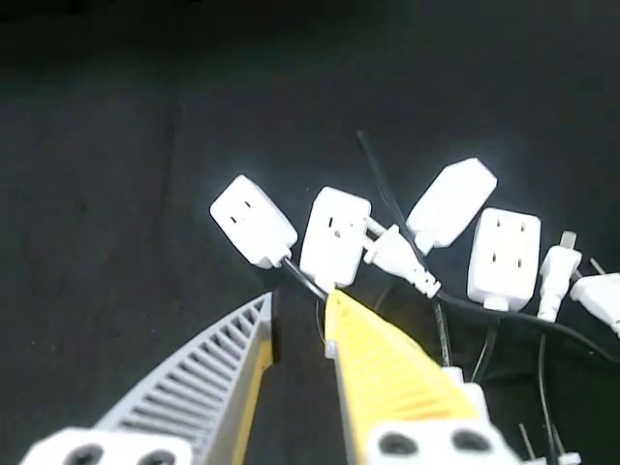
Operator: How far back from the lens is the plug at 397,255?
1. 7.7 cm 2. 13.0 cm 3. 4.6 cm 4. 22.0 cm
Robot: 4
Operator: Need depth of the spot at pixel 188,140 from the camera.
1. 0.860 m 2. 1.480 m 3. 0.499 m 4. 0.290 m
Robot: 4
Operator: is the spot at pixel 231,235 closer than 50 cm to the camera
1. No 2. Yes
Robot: 2
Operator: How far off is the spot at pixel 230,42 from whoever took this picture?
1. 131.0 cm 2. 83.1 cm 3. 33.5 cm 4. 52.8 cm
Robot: 3
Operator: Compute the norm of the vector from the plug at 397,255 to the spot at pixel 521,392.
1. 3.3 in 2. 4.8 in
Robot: 1
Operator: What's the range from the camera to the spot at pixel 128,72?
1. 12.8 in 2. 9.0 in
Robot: 1
